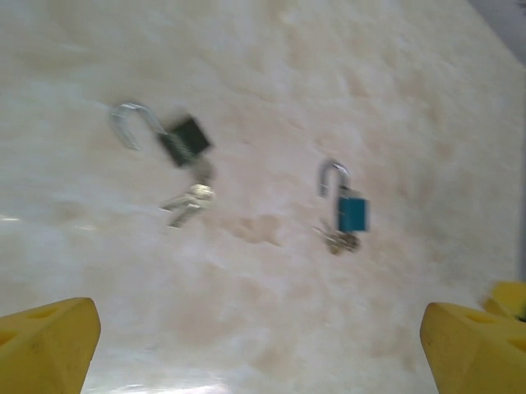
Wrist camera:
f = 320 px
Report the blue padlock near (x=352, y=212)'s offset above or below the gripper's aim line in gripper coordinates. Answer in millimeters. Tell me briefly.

Move 85 mm down.

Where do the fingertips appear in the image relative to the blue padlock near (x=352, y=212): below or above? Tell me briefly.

The fingertips appear below the blue padlock near (x=352, y=212) in the image.

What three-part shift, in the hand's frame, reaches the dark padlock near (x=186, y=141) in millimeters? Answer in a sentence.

For the tool tip to get to the dark padlock near (x=186, y=141), move it 54 mm left, 7 mm up and 161 mm forward.

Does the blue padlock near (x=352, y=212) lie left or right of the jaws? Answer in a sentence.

For alignment with the blue padlock near (x=352, y=212), the direction of travel is right.

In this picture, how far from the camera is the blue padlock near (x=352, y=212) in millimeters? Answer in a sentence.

The blue padlock near (x=352, y=212) is at a depth of 332 mm.

